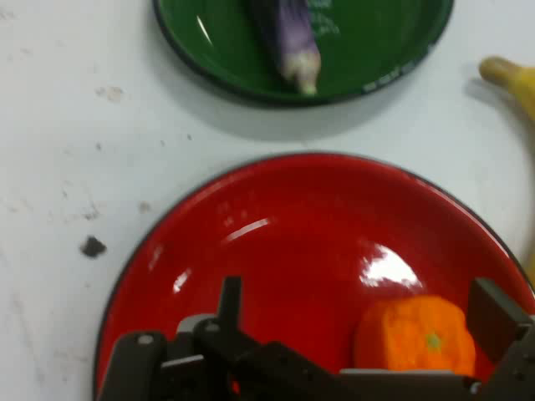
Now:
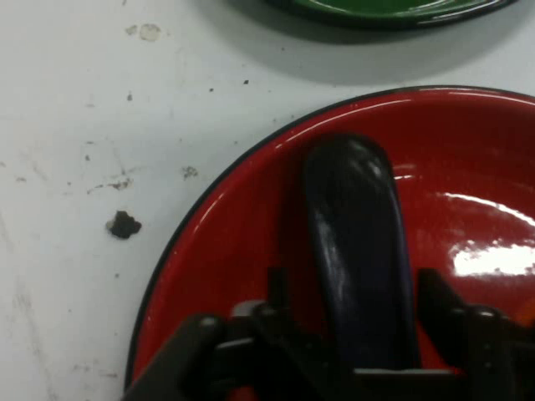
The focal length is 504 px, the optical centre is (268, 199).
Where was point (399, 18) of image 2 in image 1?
[304, 98]
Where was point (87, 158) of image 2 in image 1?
[64, 194]
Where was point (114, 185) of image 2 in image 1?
[86, 216]
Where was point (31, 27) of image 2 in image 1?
[19, 85]
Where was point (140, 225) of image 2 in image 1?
[105, 247]
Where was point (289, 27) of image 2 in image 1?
[224, 94]
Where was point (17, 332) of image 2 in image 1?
[11, 328]
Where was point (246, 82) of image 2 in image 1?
[189, 137]
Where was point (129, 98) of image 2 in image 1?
[98, 147]
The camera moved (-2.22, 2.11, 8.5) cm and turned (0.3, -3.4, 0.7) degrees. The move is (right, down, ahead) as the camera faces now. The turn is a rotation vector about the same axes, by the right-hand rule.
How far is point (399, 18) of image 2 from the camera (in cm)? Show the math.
Same point in image 1: (304, 98)
Lens distortion: small
Without the rotation = (304, 98) rotated by (-0.3, 3.4, -0.7) degrees = (333, 100)
Disparity in y = 100 - 18 = 82 px
Pixels from centre = 100 - 199 = -99 px
Depth = (focal length * move down - pixels from centre * move ahead) / disparity = (504 * 2.11 - (-99) * 8.5) / 82 = (1063.44 - (-841.5)) / 82 = 1904.94 / 82 = 23.2 cm
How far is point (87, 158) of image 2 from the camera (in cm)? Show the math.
Same point in image 1: (64, 194)
Lens distortion: small
Without the rotation = (64, 194) rotated by (-0.3, 3.4, -0.7) degrees = (98, 199)
Disparity in y = 199 - 158 = 41 px
Pixels from centre = 199 - 199 = 0 px
Depth = (focal length * move down - pixels from centre * move ahead) / disparity = (504 * 2.11 - 0 * 8.5) / 41 = (1063.44 - 0) / 41 = 1063.44 / 41 = 25.9 cm
